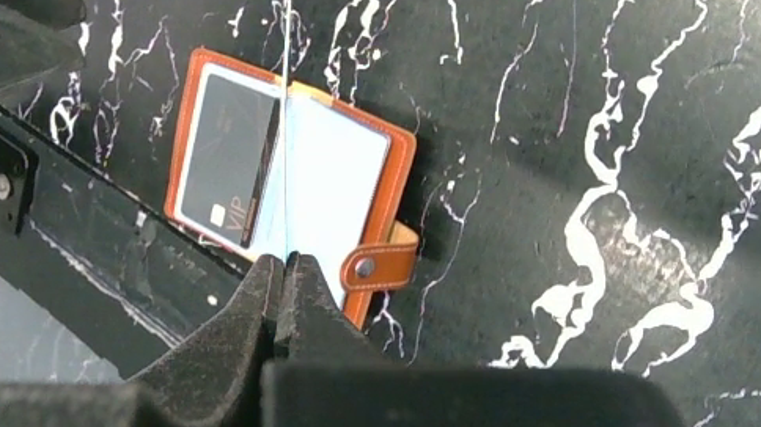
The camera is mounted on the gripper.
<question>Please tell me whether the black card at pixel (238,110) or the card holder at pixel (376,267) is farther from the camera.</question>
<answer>The black card.</answer>
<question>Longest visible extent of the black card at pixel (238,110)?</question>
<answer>8.4 cm.</answer>
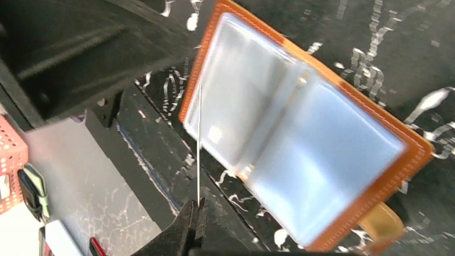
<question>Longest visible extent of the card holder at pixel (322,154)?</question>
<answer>16.4 cm.</answer>
